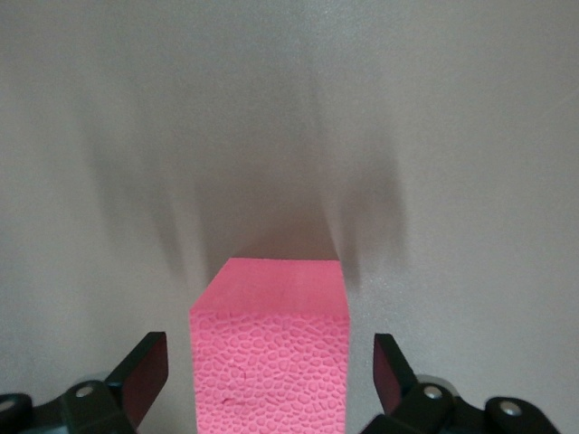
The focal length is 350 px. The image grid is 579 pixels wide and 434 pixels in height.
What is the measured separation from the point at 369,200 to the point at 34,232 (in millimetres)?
184

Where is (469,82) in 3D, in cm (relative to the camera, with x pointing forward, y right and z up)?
(16.1, 8.2, 6.4)

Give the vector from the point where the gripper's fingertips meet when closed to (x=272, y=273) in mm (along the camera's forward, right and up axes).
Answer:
(3, 1, 37)

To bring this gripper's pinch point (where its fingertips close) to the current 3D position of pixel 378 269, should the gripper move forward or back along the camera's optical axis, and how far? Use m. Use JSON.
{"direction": "forward", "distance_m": 0.019}

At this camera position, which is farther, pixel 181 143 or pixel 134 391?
pixel 181 143

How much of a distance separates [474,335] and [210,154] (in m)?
0.169

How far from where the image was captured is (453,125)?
166 mm

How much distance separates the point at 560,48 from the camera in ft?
0.511

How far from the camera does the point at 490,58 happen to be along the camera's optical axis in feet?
0.520

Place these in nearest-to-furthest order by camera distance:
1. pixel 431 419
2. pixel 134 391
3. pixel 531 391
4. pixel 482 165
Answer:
pixel 431 419
pixel 134 391
pixel 482 165
pixel 531 391

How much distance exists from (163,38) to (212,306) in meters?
0.129

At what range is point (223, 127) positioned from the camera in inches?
6.85

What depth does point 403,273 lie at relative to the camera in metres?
0.182

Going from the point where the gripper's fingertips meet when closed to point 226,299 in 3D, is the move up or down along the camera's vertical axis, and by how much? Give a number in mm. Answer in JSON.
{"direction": "up", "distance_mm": 31}

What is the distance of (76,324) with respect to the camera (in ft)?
0.670

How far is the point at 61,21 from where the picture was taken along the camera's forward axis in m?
0.169

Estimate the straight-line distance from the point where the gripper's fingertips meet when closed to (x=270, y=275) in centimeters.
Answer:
3.7

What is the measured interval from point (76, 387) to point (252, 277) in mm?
77

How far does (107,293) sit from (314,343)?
13.3 cm

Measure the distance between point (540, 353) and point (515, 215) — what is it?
0.257ft

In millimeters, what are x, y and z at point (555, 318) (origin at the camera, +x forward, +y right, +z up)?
(181, 137, -51)

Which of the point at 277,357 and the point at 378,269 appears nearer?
the point at 277,357

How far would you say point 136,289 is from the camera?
0.196 metres

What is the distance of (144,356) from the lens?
0.424ft

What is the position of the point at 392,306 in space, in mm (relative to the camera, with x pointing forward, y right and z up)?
(187, 53, -46)

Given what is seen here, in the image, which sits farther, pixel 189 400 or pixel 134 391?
pixel 189 400

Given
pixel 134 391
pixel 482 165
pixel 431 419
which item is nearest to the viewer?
pixel 431 419
